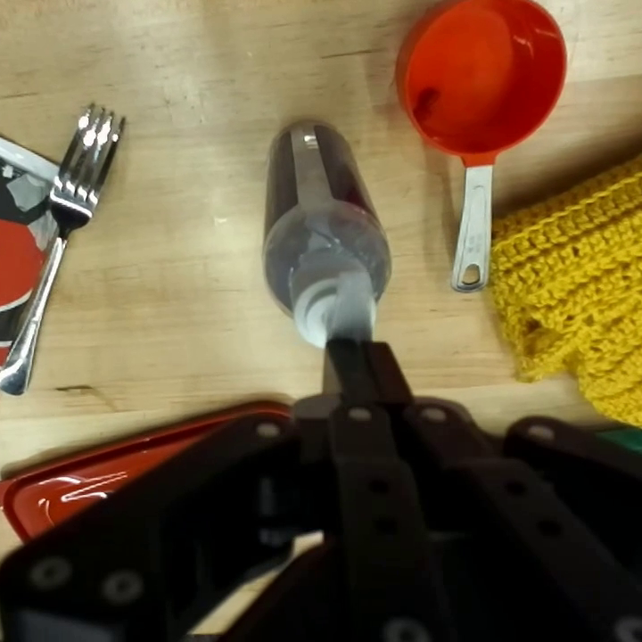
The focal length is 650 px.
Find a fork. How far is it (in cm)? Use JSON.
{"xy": [83, 172], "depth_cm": 36.5}
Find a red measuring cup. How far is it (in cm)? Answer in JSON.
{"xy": [482, 59], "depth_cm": 32.9}
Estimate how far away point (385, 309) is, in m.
0.40
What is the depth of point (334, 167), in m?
0.28
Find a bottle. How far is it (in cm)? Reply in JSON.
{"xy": [325, 237], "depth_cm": 21.6}
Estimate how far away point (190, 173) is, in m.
0.37
